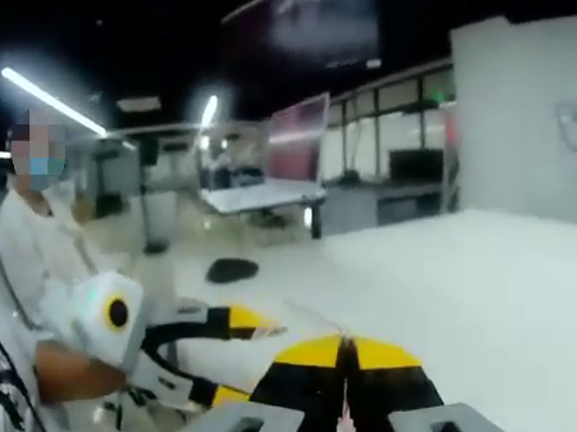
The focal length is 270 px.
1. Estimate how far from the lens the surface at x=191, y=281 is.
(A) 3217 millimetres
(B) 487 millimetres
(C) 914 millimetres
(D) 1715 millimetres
(B)
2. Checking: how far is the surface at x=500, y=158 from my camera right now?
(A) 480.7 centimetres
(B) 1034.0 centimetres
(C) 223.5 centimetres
(C)
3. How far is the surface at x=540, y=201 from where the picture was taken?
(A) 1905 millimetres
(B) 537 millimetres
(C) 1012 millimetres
(A)
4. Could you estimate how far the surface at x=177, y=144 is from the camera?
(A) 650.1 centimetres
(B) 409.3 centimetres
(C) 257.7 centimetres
(B)
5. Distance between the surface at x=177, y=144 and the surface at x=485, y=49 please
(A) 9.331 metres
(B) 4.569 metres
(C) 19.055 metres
(B)
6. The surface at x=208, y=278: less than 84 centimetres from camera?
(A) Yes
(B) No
(A)
